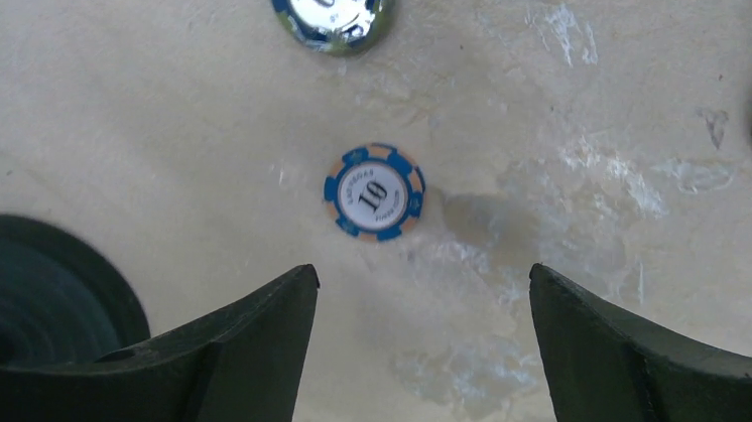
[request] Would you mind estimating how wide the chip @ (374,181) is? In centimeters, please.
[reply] From the image, the width of the chip @ (374,181) is estimated at 4.0 cm.
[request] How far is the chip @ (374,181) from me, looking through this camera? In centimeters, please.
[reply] The chip @ (374,181) is at a depth of 17.5 cm.
